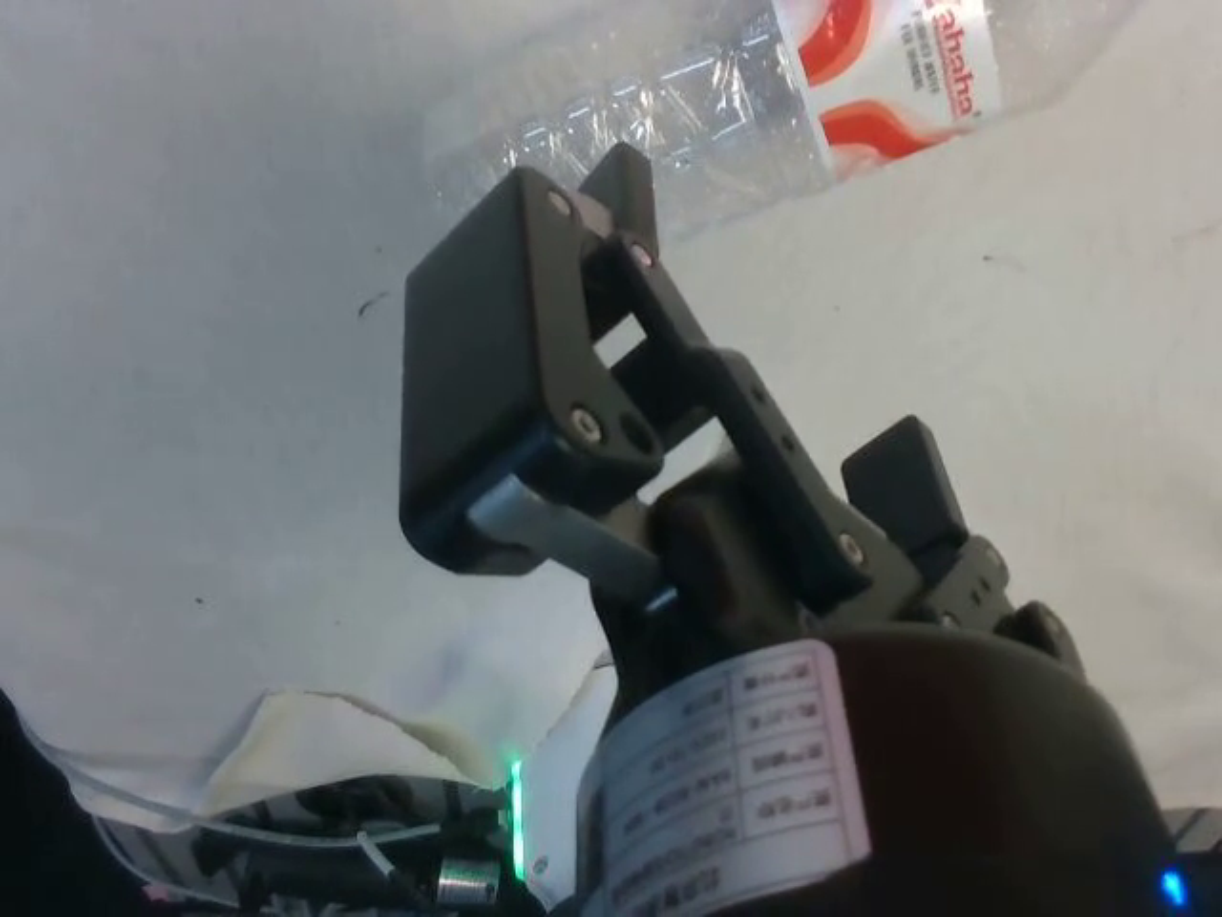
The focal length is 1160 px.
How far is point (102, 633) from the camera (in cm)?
57.8
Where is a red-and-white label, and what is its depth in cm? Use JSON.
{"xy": [898, 75], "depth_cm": 30.0}
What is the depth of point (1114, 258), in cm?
42.8
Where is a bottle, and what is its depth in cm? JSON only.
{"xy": [757, 104], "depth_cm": 31.0}
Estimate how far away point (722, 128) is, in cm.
31.8
